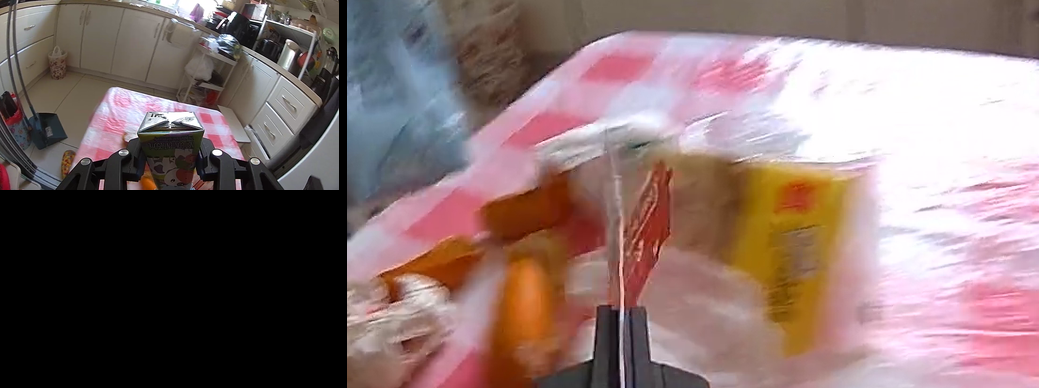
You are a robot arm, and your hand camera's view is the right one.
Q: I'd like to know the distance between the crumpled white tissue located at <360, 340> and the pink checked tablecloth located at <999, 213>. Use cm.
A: Close to 33.2 centimeters.
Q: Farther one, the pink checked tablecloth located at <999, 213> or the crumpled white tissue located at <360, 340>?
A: The pink checked tablecloth lies farther out.
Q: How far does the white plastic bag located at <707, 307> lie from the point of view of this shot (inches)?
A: Looks like 9.1 inches.
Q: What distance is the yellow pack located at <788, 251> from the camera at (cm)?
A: 23.9 centimeters.
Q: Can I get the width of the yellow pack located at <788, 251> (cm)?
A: 5.0 centimeters
